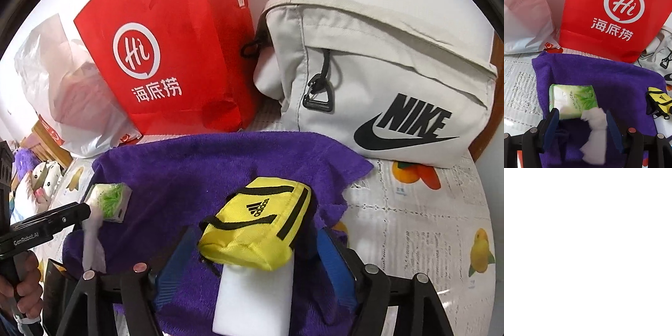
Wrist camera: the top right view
What distance is the red paper bag at x=616, y=13 from the camera at? Give it in cm. Format: JSON
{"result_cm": 16.5}
Can you estimate how far the purple towel at x=614, y=81 is from the green tissue pack at x=574, y=100? Give it in cm. Format: JSON
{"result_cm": 12.0}
Depth reading at the green tissue pack at x=574, y=100? Give it in cm. Format: JSON
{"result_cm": 15.4}
I'd like the distance from the camera to the purple towel at x=614, y=81. Give it in cm. Format: JSON
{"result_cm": 23.6}
checking depth order, the white plastic bag at x=509, y=11 or pixel x=638, y=72 nearer the camera? Format: JSON
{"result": "white plastic bag at x=509, y=11"}
